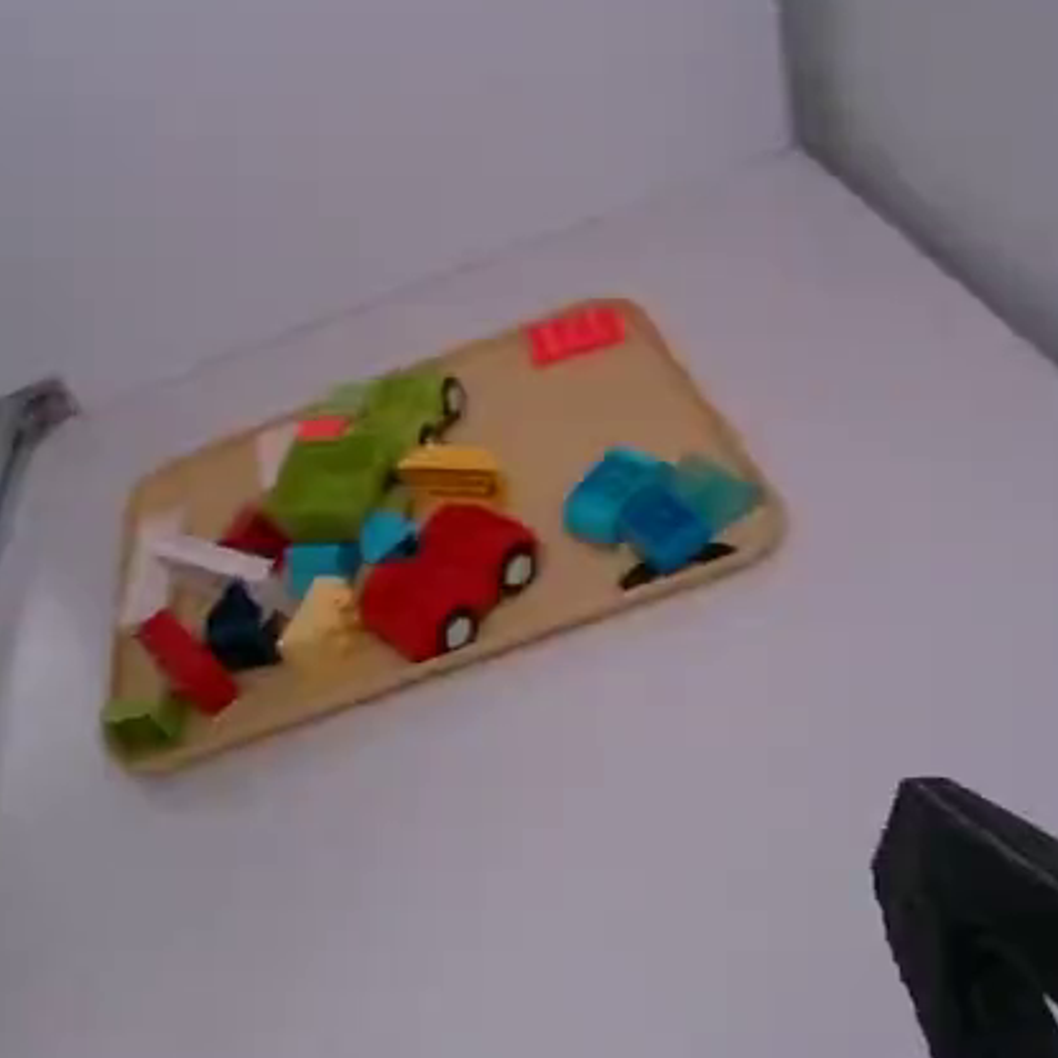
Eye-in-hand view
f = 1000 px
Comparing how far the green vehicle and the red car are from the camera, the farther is the green vehicle.
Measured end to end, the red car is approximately 0.092 metres.
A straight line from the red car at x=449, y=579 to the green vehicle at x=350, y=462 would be 0.121 metres long.
